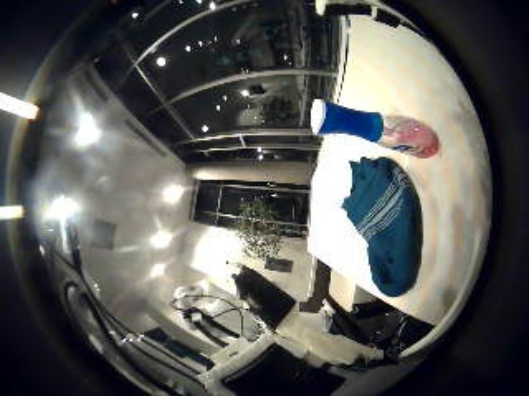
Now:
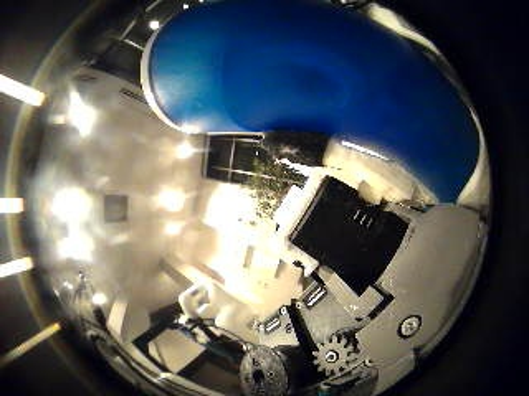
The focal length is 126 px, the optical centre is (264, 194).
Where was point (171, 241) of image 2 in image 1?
[155, 280]
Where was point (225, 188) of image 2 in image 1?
[212, 231]
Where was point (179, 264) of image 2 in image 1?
[162, 307]
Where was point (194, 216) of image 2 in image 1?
[179, 259]
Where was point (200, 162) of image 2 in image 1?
[189, 204]
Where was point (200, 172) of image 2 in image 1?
[188, 214]
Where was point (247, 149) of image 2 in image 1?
[234, 194]
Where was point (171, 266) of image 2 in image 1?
[153, 307]
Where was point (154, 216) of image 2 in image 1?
[140, 251]
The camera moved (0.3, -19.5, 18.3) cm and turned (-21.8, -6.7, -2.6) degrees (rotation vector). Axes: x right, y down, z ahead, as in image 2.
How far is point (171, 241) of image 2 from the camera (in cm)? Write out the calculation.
Match in image 1: (155, 280)
Lens distortion: too large to triangulate
Depth: about 271.5 cm
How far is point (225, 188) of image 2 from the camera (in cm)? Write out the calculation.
Match in image 1: (212, 231)
Lens distortion: small
With the camera's turn undone = (212, 231) rotated by (21.8, 6.7, 2.6) degrees = (230, 180)
Parallax in y = 180 - 188 = -8 px, too small to triangulate
Depth: about 334.4 cm
